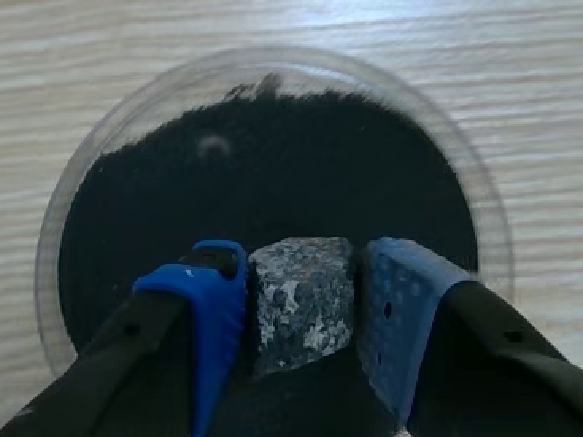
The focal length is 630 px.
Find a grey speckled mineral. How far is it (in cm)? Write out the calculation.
Pixel: (301, 299)
Endpoints: (251, 308), (353, 304)
Size in pixels = sqrt((353 - 251)**2 + (308 - 304)**2) = 102 px
Real size ~ 2.3 cm
Depth = focal length * real size / size in pixels = 630 * 2.3 / 102 = 14.2 cm
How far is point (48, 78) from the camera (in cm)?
12.2
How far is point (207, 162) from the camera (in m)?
0.125
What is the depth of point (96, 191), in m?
0.125
